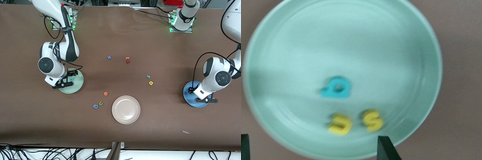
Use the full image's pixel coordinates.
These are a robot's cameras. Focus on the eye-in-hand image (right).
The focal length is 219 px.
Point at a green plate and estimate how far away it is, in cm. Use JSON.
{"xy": [396, 27], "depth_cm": 21.6}
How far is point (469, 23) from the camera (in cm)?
22.8
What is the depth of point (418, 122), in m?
0.239
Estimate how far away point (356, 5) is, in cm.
20.8
